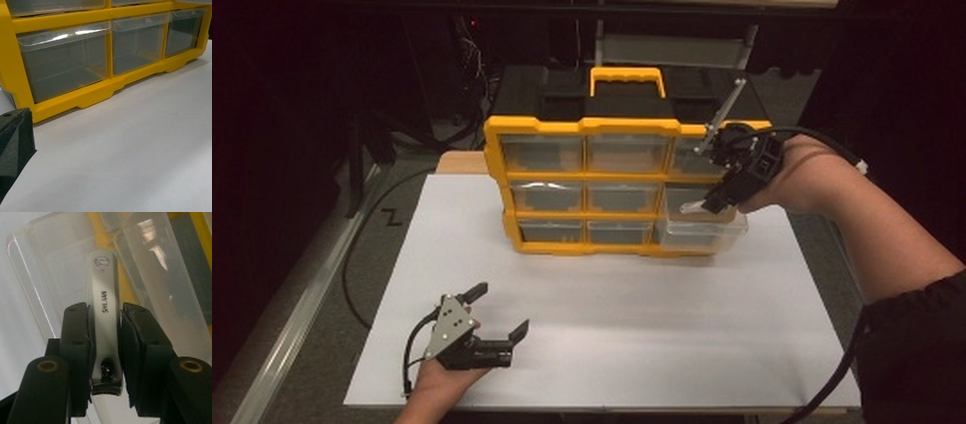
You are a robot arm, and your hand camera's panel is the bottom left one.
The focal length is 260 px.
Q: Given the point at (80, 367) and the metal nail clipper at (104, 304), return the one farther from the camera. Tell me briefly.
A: The metal nail clipper at (104, 304), by depth.
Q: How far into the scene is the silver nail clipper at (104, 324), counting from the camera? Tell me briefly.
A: I'd say 100 mm.
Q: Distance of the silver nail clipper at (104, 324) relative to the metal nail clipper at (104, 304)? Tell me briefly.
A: My estimate is 8 mm.
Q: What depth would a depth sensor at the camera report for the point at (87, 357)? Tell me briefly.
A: Maybe 79 mm.
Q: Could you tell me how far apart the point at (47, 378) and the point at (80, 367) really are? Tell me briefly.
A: Straight line: 14 mm.
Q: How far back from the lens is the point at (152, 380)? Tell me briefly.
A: Looks like 81 mm.
